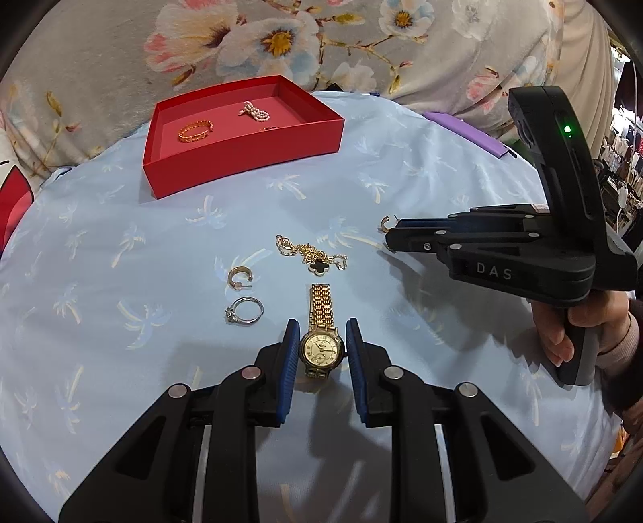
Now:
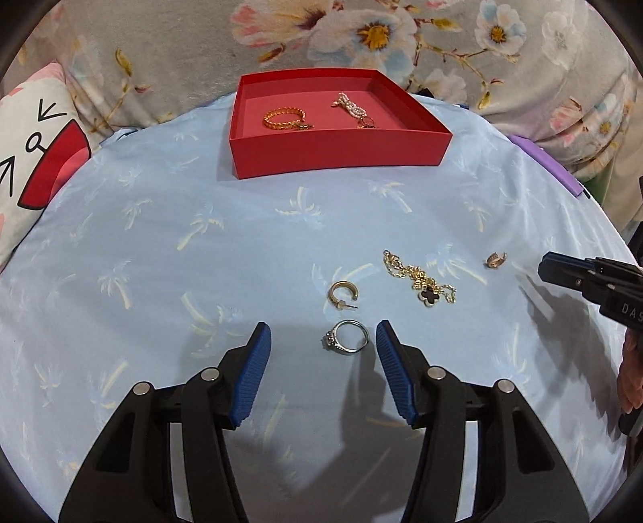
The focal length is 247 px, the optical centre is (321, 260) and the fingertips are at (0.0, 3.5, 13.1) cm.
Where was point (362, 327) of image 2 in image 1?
[257, 301]
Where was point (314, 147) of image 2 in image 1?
[220, 156]
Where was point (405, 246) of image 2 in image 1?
[296, 228]
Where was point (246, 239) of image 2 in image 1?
[162, 247]
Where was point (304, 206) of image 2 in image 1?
[209, 211]
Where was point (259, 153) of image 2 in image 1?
[172, 172]
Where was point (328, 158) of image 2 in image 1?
[234, 164]
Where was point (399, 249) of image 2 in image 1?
[290, 232]
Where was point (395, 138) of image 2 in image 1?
[293, 133]
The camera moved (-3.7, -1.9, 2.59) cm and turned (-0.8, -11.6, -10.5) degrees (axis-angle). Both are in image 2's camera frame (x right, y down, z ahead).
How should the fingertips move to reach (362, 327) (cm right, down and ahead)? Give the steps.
In image 1: (257, 301)
Lens distortion: small
Corrected for the turn = (257, 301) rotated by (0.8, 11.6, 10.5) degrees = (302, 289)
Parallax in x = 302 − 362 = -60 px
Pixels from centre = 302 − 321 = -19 px
Depth = (focal length × move right − pixels from centre × move ahead) ÷ parallax = (247 × (-3.7) − (-19) × 2.59) ÷ (-60) = (-913.9 − (-49.21)) ÷ (-60) = -864.69 ÷ (-60) = 14.4 cm
Right of the camera = (x − centre x) × depth ÷ focal length = (362 − 321) × 14.4 ÷ 247 = 2.4 cm
Down from the camera = (y − centre y) × depth ÷ focal length = (327 − 260) × 14.4 ÷ 247 = 3.9 cm
From the fingertips = (right, down, depth) − fingertips = (2.4, 3.9, 14.4) − (0.0, 3.5, 13.1) = (2.4, 0.4, 1.3) cm
Is that point where the fingertips would close? maybe
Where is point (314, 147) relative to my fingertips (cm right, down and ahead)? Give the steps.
In image 1: (220, 156)
Lens distortion: too large to triangulate
Depth ≈ 21.9 cm
Right of the camera ≈ -0.7 cm
Down from the camera ≈ -10.8 cm
From the fingertips = (right, down, depth) − fingertips = (-0.7, -10.8, 21.9) − (0.0, 3.5, 13.1) = (-0.7, -14.3, 8.8) cm
Is that point where the fingertips would close? no
